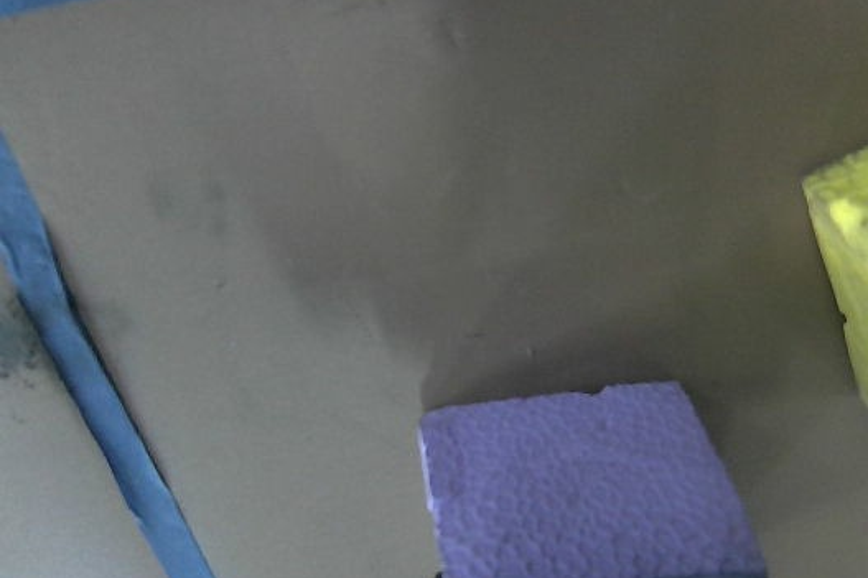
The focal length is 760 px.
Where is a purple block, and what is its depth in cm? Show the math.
Location: (572, 493)
Edges: (434, 517), (723, 472)
Apparent size = sqrt((723 - 434)**2 + (517 - 472)**2) = 292 px
Real size ~ 5.6 cm
Depth = focal length * real size / apparent size = 760 * 5.6 / 292 = 14.6 cm
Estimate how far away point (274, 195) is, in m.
0.141
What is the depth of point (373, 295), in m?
0.154
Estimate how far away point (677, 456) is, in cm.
15.0
